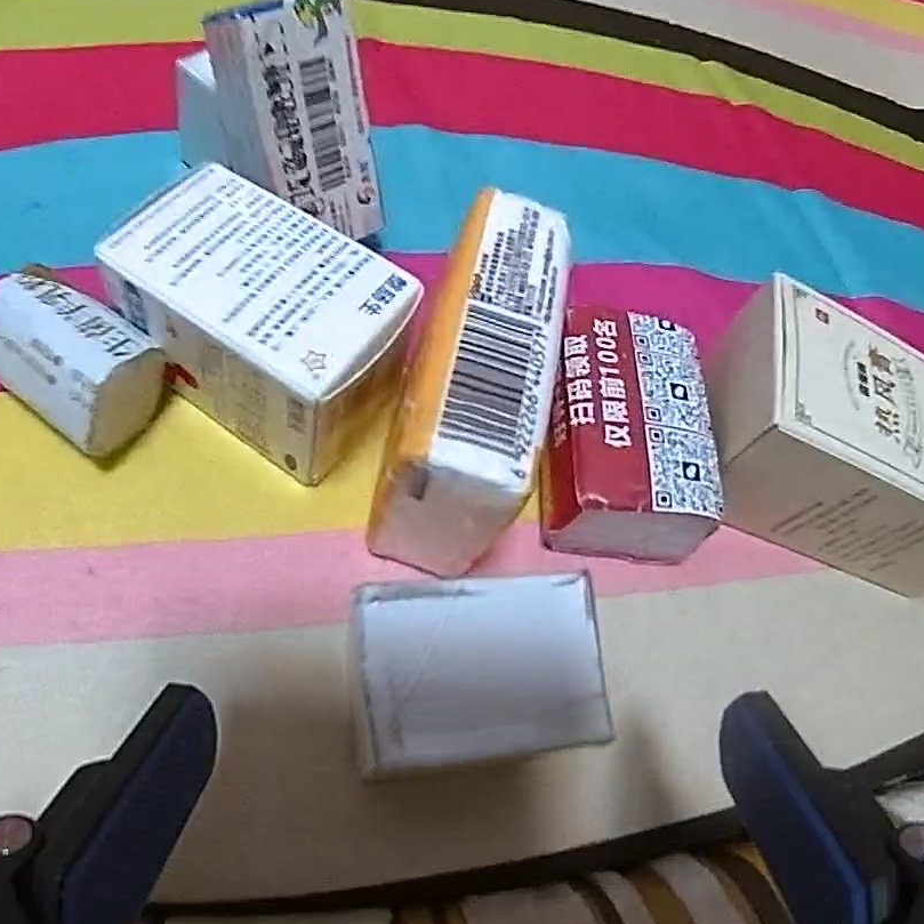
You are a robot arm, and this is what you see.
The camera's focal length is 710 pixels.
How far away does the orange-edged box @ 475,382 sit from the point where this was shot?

4.8 inches

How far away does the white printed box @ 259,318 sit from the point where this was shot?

5.1 inches

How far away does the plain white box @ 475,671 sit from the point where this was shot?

4.5 inches

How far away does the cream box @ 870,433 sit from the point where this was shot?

5.8 inches

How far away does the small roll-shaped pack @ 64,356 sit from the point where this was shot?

5.0 inches

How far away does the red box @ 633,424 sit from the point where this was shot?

6.0 inches

